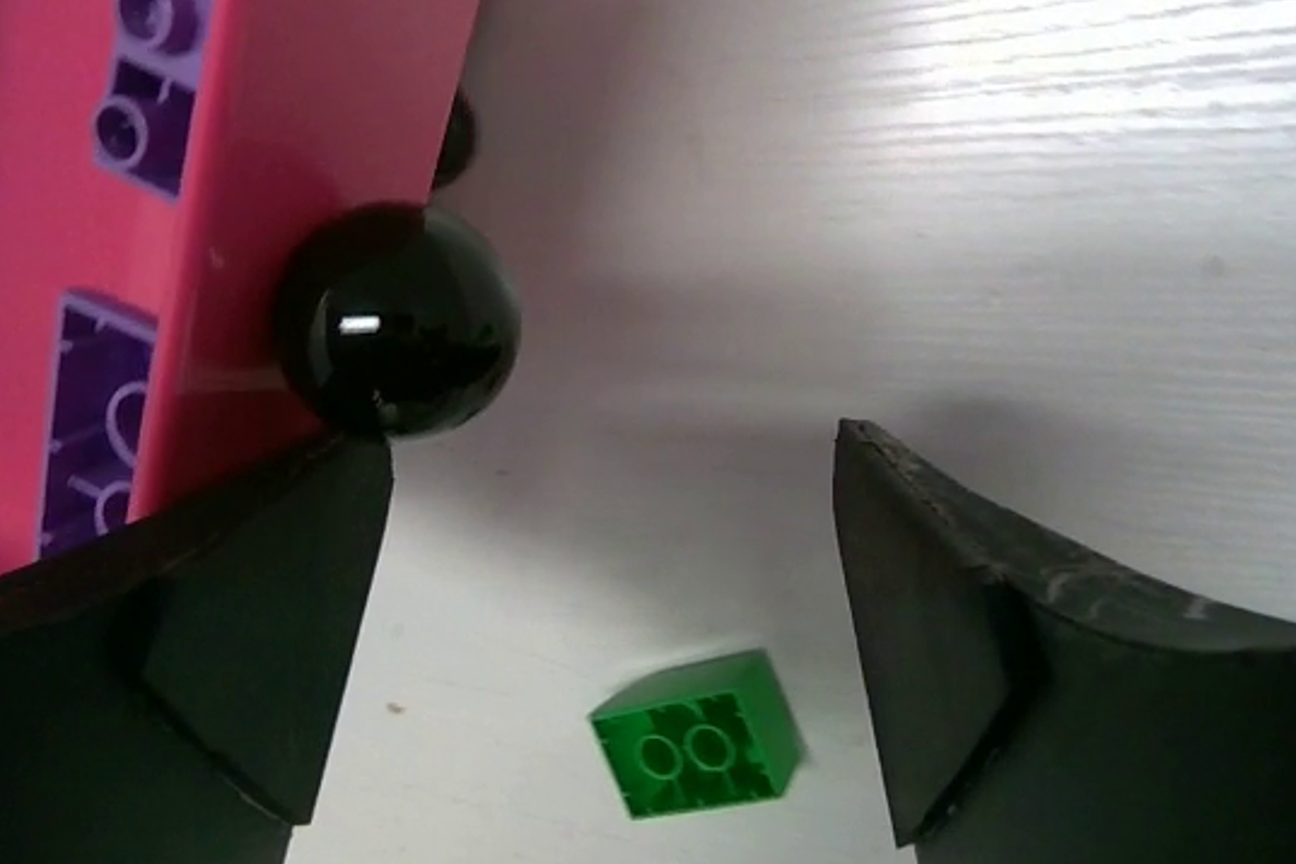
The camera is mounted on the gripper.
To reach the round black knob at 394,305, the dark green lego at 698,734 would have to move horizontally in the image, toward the left.
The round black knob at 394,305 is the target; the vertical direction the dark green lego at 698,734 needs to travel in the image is up.
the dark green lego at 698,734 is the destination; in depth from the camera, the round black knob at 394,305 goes farther
